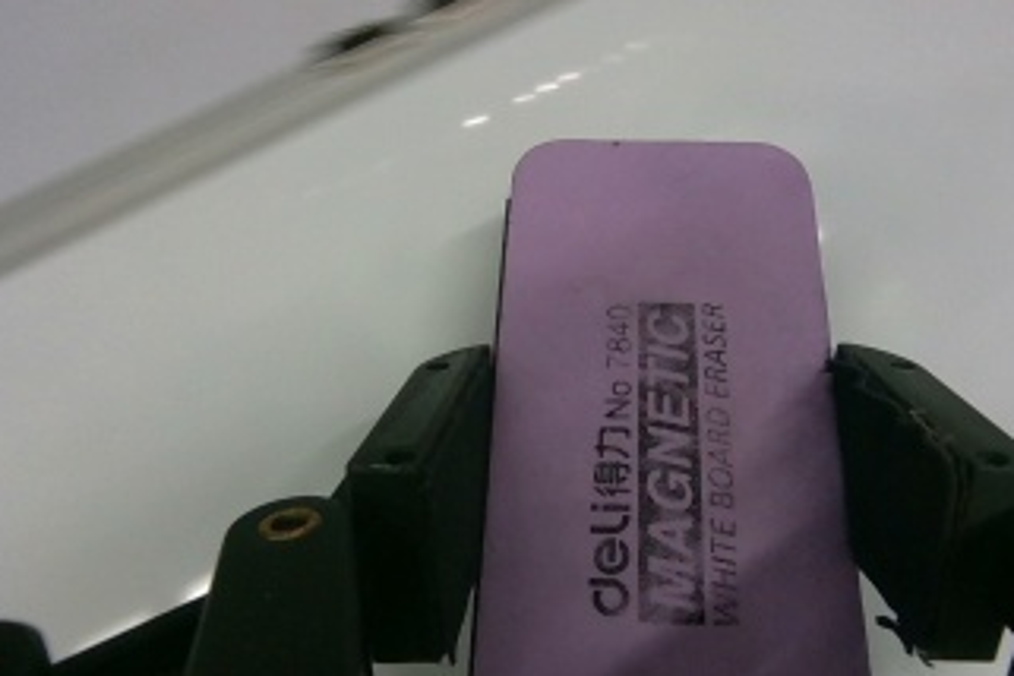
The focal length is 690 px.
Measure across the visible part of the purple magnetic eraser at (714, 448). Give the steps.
True size: about 4.3 cm
Endpoints: (494, 448), (835, 448)
Size in pixels = 835 - 494 = 341 px
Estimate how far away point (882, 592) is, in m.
0.08
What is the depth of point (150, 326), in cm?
13.6
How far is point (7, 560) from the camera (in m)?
0.12
